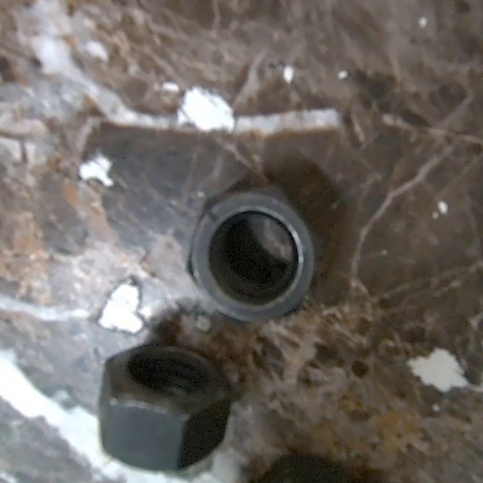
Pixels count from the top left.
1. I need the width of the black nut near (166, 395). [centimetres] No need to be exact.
About 2 centimetres
